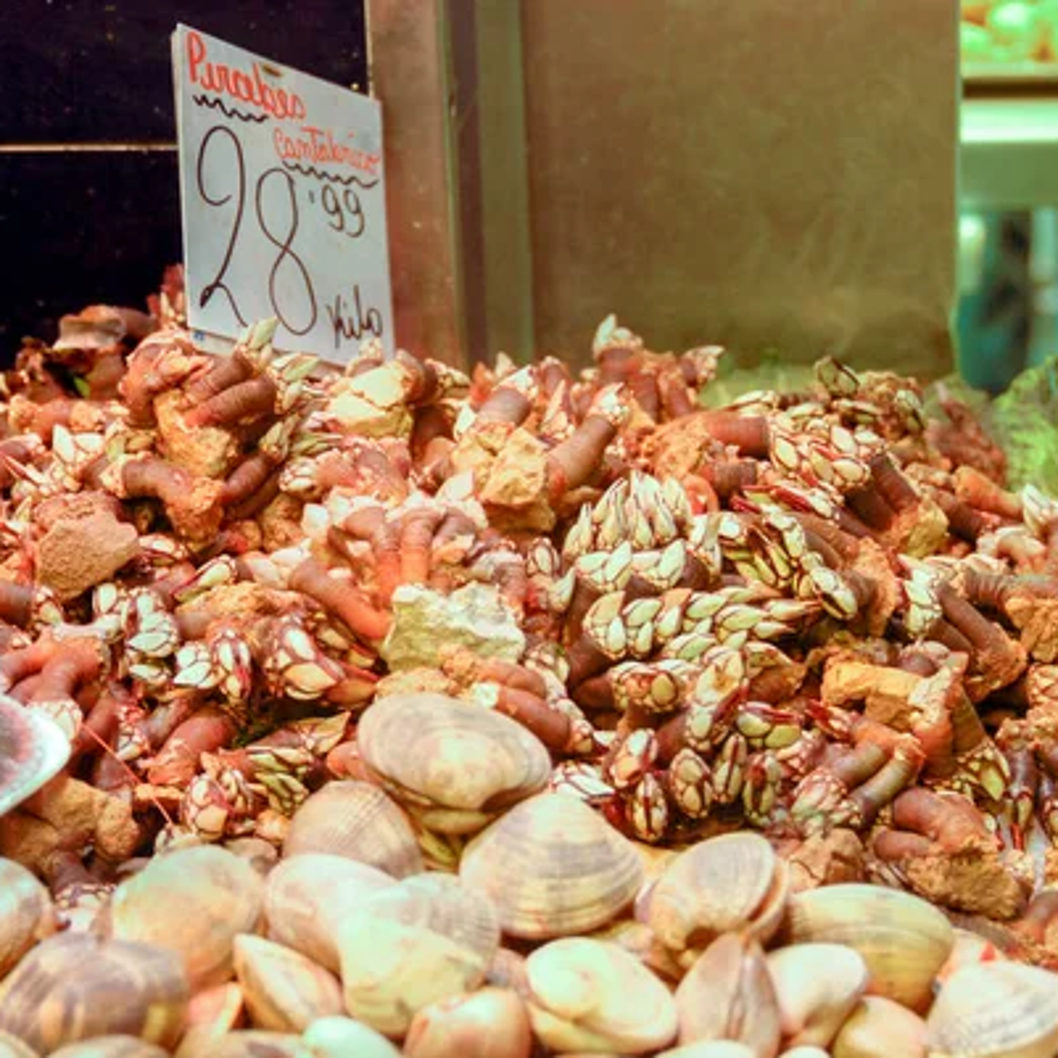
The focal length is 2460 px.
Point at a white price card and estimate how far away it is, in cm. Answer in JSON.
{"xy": [280, 201], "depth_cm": 118.7}
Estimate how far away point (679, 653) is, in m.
0.93
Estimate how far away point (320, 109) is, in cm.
122.5
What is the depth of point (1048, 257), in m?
1.56
